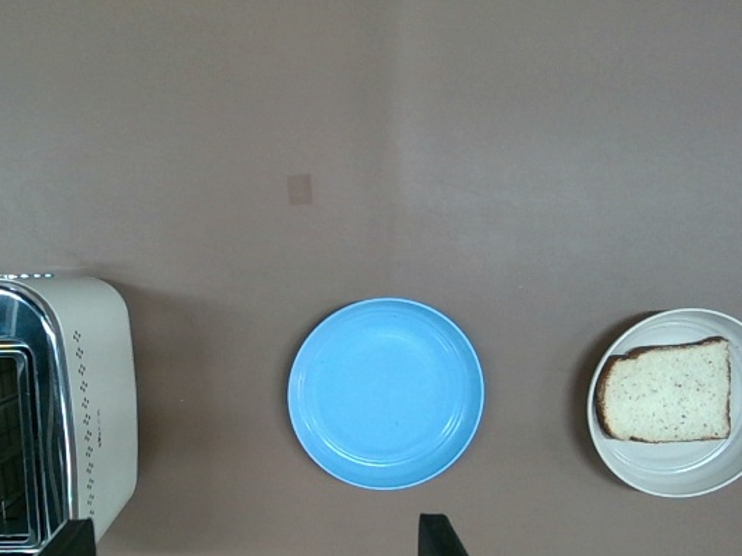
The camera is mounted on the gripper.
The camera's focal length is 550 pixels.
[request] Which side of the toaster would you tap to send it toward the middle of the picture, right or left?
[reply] Left.
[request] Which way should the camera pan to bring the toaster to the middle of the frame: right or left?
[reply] Left.
